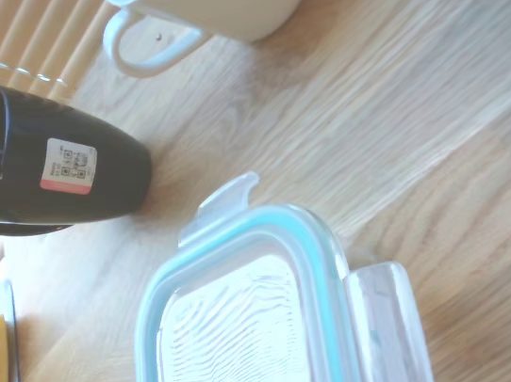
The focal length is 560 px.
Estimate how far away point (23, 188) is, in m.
0.336
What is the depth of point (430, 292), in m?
0.233
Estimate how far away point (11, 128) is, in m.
0.328
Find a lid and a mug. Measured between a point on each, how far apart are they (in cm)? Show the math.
Lid: at (258, 326), depth: about 20.8 cm
Mug: at (238, 4), depth: about 29.4 cm
Offset in the image plane: about 14.9 cm
Depth offset = 29.4 - 20.8 = 8.6 cm
Total distance = sqrt(offset in the image plane^2 + depth offset^2) = sqrt(14.9^2 + 8.6^2) = 17.2 cm
